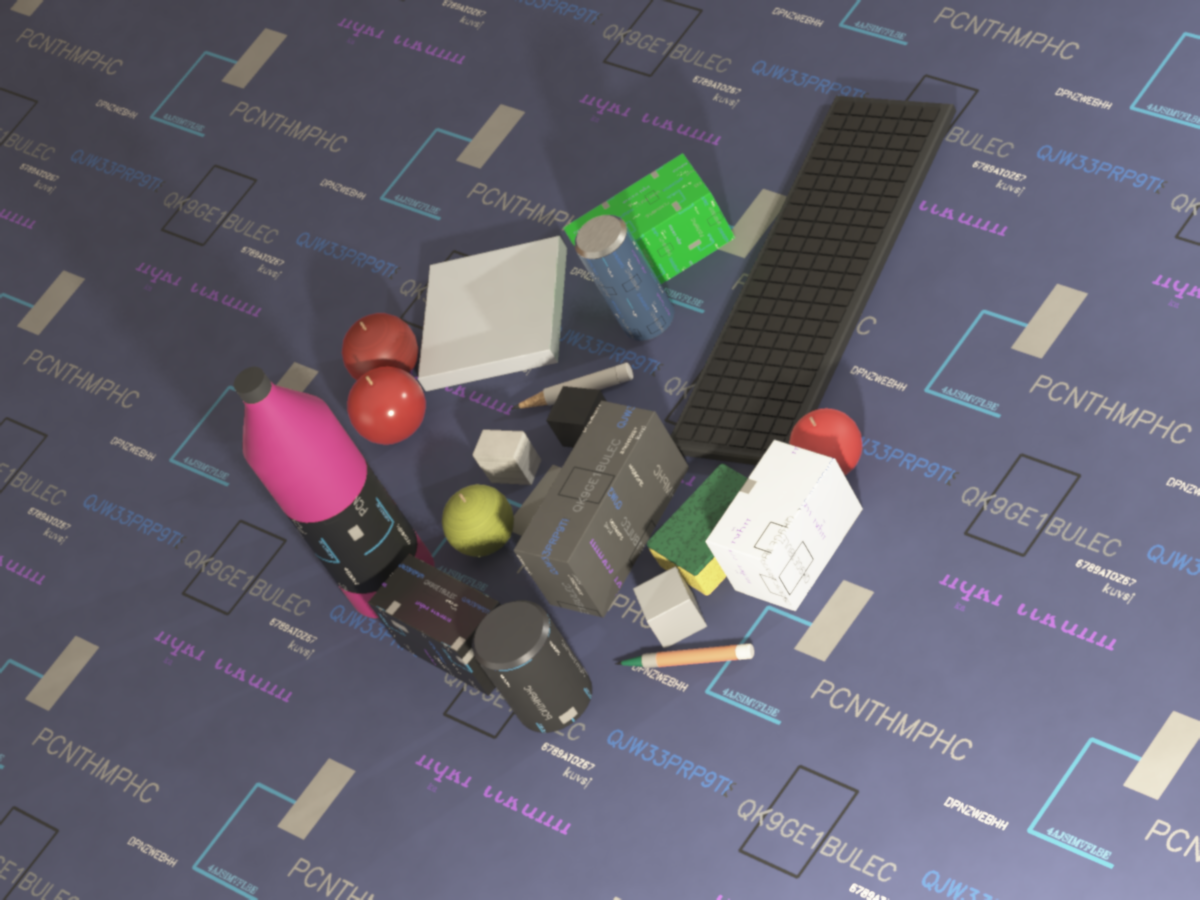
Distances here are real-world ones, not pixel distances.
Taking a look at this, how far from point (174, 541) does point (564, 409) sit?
43.1 cm

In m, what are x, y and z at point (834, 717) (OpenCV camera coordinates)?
(0.203, 0.232, 3.427)

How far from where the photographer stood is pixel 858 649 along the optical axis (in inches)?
136.32

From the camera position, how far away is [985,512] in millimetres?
3502

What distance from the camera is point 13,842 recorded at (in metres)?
3.71

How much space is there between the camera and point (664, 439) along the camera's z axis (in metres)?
3.63

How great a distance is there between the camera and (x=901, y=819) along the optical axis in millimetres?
3334

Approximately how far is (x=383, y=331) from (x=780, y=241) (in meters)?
0.40

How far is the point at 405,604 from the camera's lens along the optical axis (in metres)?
3.60

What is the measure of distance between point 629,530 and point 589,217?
37.0 centimetres

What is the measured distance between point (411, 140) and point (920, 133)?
58.6 centimetres

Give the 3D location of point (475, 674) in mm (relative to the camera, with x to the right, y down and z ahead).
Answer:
(-112, 203, 3568)

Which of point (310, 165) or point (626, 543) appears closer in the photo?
point (626, 543)

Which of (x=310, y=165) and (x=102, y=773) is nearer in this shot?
(x=102, y=773)

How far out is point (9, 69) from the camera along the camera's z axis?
442.4 centimetres

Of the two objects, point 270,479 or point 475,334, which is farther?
point 475,334

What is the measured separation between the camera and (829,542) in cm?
353.0

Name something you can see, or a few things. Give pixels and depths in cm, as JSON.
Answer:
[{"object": "bottle", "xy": [325, 487], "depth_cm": 355.9}, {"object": "can", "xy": [624, 277], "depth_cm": 371.7}]
